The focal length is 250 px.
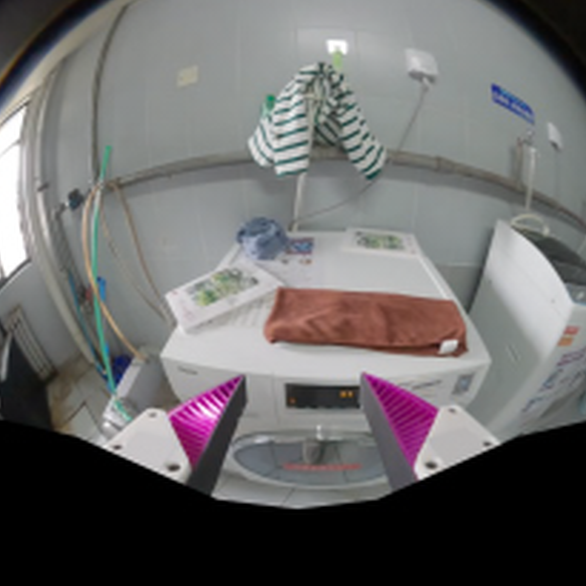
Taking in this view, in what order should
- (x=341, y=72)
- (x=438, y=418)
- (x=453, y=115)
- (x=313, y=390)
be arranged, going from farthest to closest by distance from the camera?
(x=453, y=115) → (x=341, y=72) → (x=313, y=390) → (x=438, y=418)

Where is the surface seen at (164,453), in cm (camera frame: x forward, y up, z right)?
(6.6, -5.8, -4.6)

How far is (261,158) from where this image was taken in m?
0.632

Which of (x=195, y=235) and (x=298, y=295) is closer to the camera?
(x=298, y=295)

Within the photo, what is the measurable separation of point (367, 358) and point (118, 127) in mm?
1236

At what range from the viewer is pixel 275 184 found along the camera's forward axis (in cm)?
79.1

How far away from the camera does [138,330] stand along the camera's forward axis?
4.291 feet

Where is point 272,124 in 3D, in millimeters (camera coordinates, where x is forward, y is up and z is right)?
(531, 428, -53)

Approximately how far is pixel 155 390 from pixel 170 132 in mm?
1386

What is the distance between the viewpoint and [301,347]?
0.399m

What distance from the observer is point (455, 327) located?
36.6 centimetres

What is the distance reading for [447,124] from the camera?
57.4 centimetres

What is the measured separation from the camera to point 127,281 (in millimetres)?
1112

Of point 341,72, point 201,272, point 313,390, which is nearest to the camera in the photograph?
point 313,390

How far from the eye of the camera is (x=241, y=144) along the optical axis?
0.723 m

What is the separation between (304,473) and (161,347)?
1.147 meters

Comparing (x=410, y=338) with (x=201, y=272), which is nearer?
(x=410, y=338)

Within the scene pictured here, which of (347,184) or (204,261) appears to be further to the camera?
(204,261)

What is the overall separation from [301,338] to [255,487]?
100.6cm

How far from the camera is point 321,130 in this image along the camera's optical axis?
0.599 m

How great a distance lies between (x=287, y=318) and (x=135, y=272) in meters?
1.007

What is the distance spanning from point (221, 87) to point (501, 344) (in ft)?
4.261

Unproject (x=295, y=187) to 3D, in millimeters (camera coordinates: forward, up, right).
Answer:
(789, 354, 9)
